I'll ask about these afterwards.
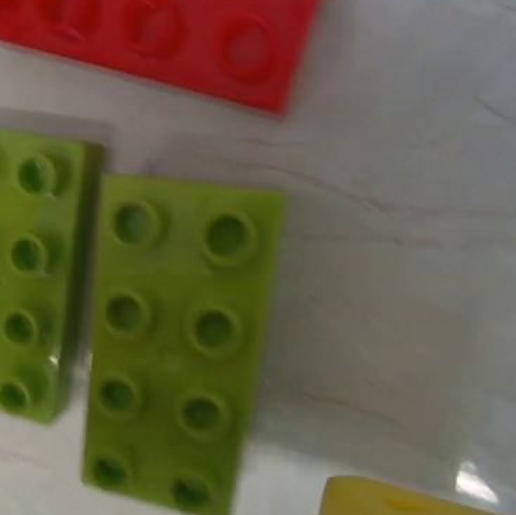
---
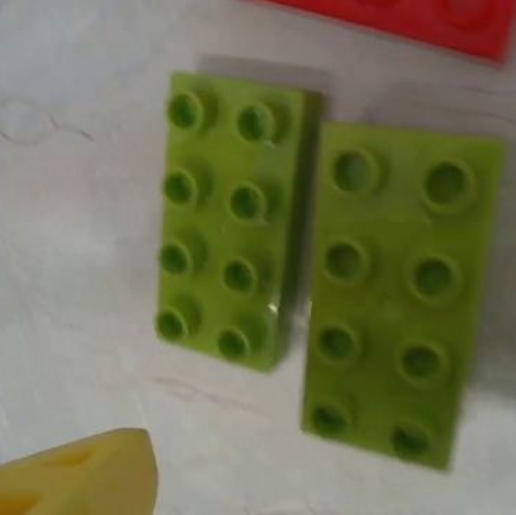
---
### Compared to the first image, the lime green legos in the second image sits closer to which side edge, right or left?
Right

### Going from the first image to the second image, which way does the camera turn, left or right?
Left

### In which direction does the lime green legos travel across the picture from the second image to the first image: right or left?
Left

